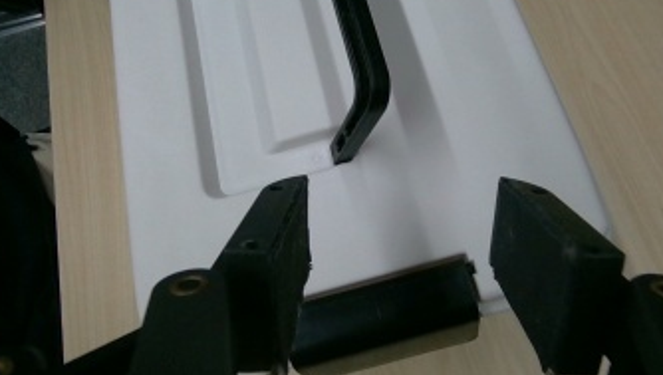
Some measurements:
i need the depth for the handle at pixel <362, 68>
[1] 27.0 cm [2] 12.9 cm [3] 18.7 cm
2
State how much farther from the camera the lid at pixel <455, 88> is than the spot at pixel <606, 274>.
[1] 9.8 cm [2] 19.0 cm [3] 36.8 cm [4] 71.4 cm
1
Is it more than 40 cm from the camera to the spot at pixel <340, 68>?
[1] Yes [2] No
2
